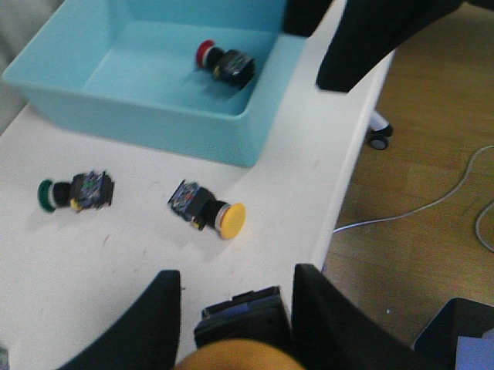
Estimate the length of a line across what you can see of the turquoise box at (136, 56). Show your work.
Physical span ≈ 30.5 cm
Endpoints: (36, 36), (286, 87)
Span in the image = sqrt((286 - 36)^2 + (87 - 36)^2) = 255 px
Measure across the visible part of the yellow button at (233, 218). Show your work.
Physical span ≈ 3.6 cm
Endpoints: (224, 237), (241, 203)
Span in the image = sqrt((241 - 224)^2 + (237 - 203)^2) = 38 px
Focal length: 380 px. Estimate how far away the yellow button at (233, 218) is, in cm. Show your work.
Depth = focal length * physical span / span in the image = 380 * 3.6 / 38 = 36.0 cm
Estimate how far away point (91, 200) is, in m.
0.398
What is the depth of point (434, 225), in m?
1.164
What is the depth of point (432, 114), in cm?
136.9
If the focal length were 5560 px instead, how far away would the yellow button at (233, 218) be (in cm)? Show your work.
Depth = focal length * physical span / span in the image = 5560 * 3.6 / 38 = 526.7 cm
